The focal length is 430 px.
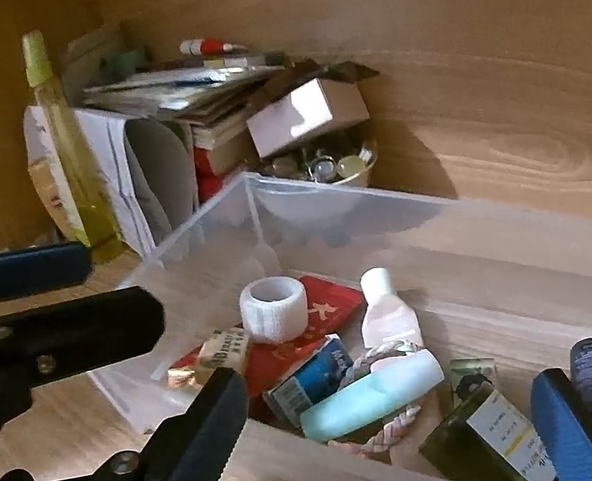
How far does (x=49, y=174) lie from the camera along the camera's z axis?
0.35m

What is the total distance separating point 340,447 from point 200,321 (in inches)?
4.77

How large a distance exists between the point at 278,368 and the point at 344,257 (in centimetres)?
9.5

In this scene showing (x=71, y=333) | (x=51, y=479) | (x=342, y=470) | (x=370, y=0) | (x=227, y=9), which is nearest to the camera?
(x=71, y=333)

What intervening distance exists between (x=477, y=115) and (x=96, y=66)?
0.39 meters

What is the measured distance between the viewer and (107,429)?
23.1cm

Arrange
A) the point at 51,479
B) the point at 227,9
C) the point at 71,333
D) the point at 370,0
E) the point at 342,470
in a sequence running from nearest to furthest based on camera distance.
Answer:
the point at 71,333 < the point at 342,470 < the point at 51,479 < the point at 370,0 < the point at 227,9

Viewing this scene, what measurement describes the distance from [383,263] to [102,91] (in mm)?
304

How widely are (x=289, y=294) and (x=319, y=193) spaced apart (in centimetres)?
6.4

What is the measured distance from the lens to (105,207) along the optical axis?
1.225 ft

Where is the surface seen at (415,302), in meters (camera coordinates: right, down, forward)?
(0.077, 0.040, 0.269)

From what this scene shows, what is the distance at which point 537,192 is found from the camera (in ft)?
1.02

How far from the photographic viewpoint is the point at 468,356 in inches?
8.89

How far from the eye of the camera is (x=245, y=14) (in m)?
0.36

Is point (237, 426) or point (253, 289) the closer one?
point (237, 426)

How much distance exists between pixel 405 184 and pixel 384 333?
18.2 centimetres

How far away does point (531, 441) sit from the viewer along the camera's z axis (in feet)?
0.43

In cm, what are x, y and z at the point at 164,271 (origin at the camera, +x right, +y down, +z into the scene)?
(-7.4, 1.6, 23.1)

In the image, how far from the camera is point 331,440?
0.18m

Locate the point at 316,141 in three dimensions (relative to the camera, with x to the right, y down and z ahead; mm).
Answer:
(15, -79, 337)

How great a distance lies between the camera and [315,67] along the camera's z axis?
32.6 centimetres

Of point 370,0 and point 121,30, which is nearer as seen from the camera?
point 370,0

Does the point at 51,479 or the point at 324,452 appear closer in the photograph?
the point at 324,452
